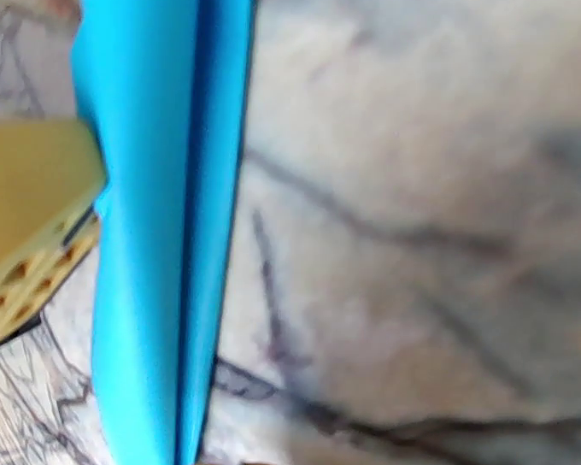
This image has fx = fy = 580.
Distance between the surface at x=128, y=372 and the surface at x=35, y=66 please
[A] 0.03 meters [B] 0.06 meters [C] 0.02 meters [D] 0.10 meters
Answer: D
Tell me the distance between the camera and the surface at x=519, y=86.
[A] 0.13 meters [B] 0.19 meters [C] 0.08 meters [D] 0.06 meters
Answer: D
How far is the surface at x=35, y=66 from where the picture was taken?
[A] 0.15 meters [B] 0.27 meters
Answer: A
